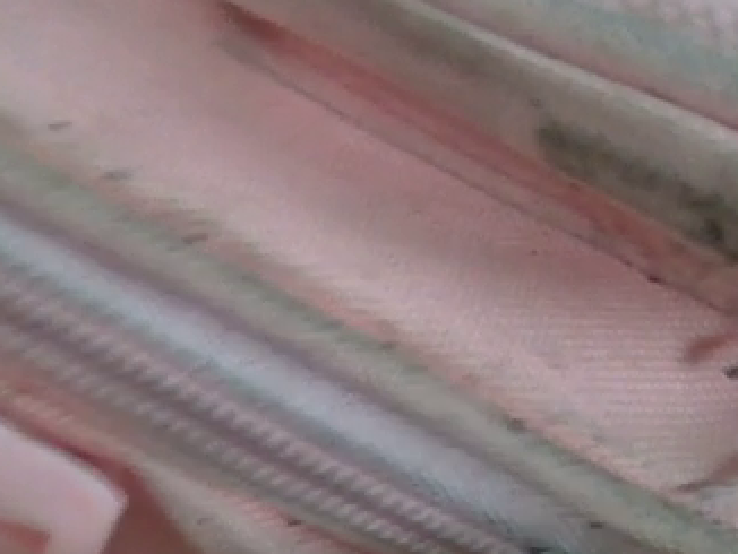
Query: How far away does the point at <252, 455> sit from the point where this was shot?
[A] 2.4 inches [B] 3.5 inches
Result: [B] 3.5 inches
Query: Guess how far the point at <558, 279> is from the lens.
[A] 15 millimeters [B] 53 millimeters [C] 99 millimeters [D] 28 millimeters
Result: [C] 99 millimeters
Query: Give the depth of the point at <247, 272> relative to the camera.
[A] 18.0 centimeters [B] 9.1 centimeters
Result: [B] 9.1 centimeters
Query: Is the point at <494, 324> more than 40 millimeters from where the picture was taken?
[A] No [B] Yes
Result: [B] Yes
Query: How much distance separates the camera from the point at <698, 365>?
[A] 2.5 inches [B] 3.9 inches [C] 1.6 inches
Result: [B] 3.9 inches
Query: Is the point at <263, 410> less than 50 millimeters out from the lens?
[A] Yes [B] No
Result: [B] No
